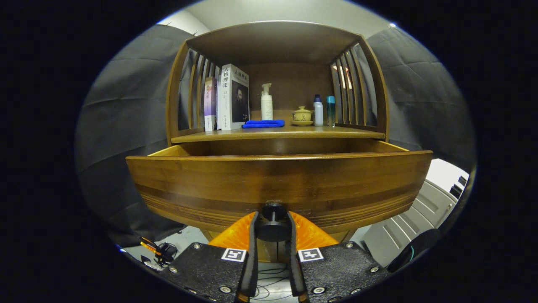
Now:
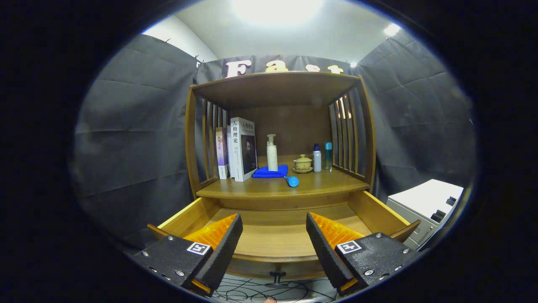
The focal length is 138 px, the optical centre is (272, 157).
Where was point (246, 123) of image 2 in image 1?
[239, 72]
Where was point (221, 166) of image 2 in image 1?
[207, 116]
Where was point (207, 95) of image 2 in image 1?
[199, 46]
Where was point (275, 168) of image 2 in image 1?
[269, 118]
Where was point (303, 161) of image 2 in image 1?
[302, 112]
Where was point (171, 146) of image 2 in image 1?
[161, 112]
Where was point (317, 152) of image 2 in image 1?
[319, 103]
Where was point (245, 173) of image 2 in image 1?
[234, 121]
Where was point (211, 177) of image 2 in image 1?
[194, 128]
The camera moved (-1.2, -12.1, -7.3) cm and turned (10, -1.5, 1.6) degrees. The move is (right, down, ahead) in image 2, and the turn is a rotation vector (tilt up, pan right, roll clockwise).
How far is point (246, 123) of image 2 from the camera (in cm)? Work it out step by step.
In image 1: (239, 72)
Lens distortion: too large to triangulate
Depth by eye ≈ 54.9 cm
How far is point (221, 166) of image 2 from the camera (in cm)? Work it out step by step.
In image 1: (207, 116)
Lens distortion: too large to triangulate
Depth by eye ≈ 53.6 cm
